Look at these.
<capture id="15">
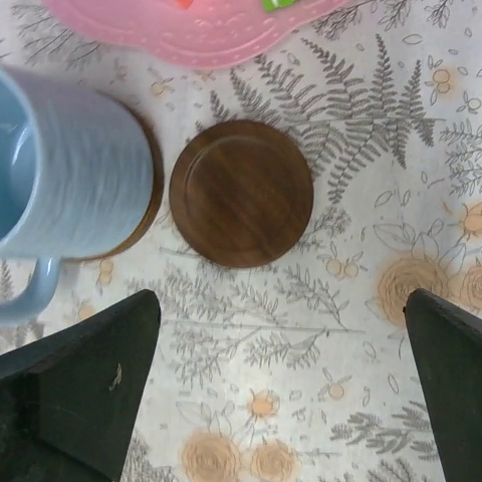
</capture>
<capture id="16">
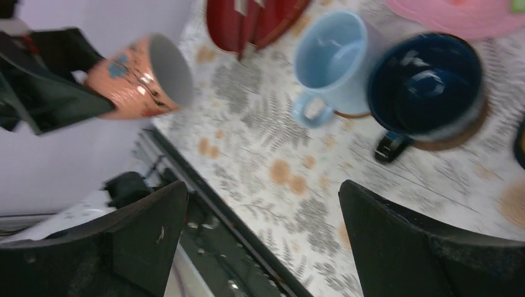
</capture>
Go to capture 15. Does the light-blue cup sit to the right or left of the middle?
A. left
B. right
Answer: A.
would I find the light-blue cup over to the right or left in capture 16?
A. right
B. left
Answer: A.
